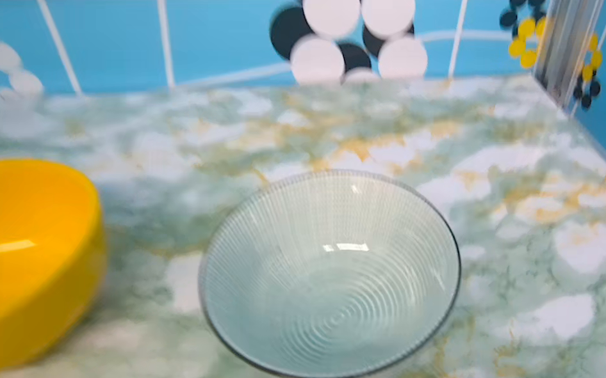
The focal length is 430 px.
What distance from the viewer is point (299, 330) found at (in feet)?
0.74

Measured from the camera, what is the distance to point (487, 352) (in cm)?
20.2

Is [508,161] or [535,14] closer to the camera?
[508,161]

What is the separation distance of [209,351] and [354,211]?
10.0 centimetres

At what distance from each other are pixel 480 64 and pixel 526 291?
31.9 centimetres

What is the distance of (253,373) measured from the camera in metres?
0.21

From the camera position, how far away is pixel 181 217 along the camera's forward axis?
299mm

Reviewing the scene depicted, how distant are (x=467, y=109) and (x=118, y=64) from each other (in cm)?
33.2

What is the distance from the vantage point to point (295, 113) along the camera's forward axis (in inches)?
15.25

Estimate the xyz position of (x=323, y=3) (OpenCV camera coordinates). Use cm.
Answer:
(2.4, -16.7, 43.3)

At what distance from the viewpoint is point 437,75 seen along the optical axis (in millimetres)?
473

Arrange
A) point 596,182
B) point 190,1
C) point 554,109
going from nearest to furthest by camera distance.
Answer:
1. point 596,182
2. point 554,109
3. point 190,1

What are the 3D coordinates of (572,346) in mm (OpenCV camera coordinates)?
(140, 77, 196)

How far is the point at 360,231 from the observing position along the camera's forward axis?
244mm

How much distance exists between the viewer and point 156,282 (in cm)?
26.0

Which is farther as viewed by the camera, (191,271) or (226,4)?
(226,4)

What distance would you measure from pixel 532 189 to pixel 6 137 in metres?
0.40
